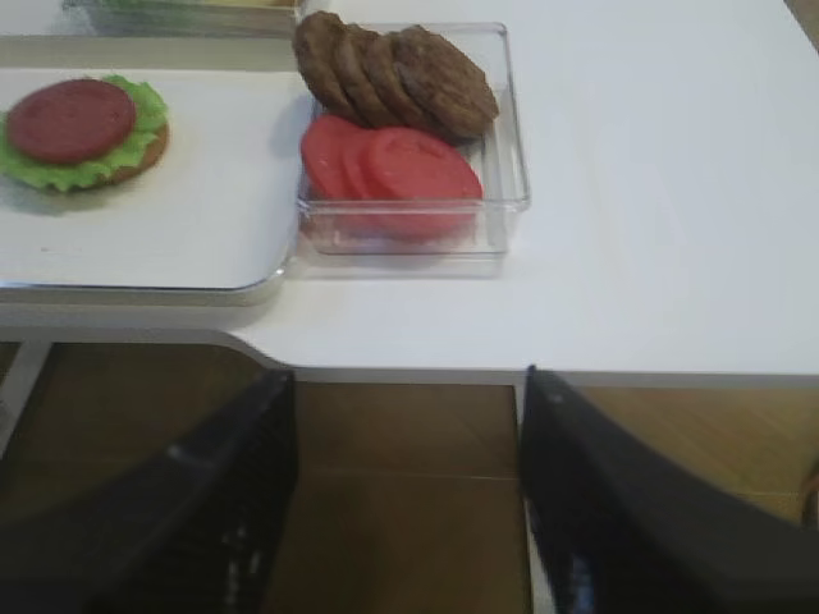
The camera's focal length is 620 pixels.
how much left or right till im lined up with the hamburger located at x=78, y=134
[centimetres] Tell me briefly.
Answer: Around 21.9 centimetres left.
Determine the axial distance between the fingertips and the hamburger located at x=78, y=134. [centimetres] Tell me briefly.
Answer: Approximately 32.7 centimetres.
